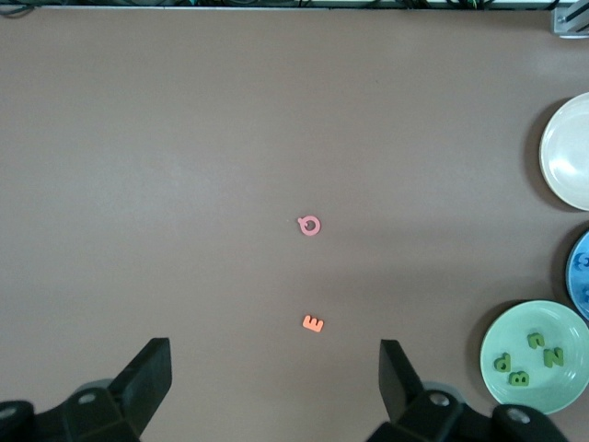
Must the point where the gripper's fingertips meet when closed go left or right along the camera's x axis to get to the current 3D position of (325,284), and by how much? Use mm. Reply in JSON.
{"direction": "right", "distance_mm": 58}

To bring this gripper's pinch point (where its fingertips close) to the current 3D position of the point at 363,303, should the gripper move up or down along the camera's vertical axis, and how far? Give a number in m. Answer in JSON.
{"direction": "down", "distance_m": 0.073}

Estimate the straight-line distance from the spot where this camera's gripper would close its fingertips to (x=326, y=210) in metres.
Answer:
0.45

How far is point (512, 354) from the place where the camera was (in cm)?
62.2

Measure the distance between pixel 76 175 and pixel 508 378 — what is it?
0.82 metres

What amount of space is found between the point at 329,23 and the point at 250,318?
0.51 meters

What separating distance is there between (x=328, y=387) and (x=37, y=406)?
49.6 centimetres

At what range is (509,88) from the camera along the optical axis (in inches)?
23.80

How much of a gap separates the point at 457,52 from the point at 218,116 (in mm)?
417

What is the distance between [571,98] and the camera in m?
0.61

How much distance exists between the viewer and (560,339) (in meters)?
0.62

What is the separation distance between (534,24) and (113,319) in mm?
872

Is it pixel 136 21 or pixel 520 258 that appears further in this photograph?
pixel 520 258

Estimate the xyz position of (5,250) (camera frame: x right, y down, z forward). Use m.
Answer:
(-0.484, 0.043, 0.588)

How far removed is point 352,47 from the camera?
0.59m

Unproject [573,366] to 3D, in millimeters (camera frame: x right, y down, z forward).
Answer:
(483, 247, 619)

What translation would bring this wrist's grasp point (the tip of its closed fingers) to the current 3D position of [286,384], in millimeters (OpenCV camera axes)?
(-8, 214, 451)

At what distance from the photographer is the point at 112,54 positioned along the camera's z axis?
0.58 meters

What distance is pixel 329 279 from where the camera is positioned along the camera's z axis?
1.997ft

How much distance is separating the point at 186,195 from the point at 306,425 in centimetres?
44.8

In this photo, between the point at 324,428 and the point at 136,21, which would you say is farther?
the point at 324,428

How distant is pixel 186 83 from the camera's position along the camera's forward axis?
0.58 meters

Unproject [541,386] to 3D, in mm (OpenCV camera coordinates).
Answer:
(432, 285, 625)

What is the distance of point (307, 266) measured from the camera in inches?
23.87
